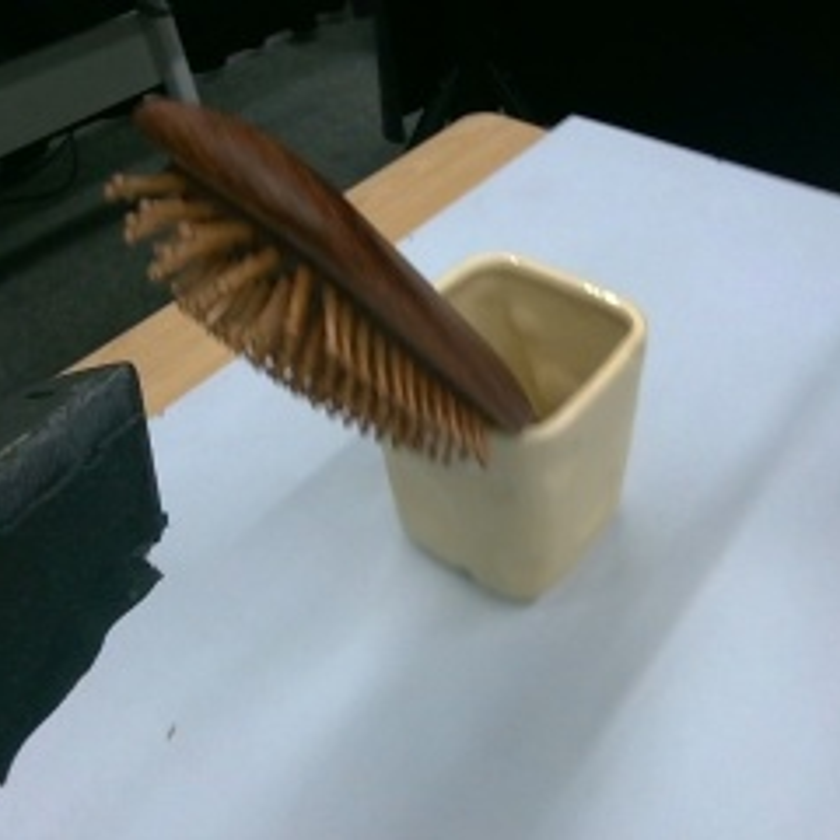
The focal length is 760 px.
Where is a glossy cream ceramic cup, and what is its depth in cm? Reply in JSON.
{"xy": [509, 516], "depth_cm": 27.2}
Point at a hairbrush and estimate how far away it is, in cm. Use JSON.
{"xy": [393, 330], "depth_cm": 19.1}
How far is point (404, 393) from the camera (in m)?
0.196
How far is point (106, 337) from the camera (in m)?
1.465
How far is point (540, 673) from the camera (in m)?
0.301
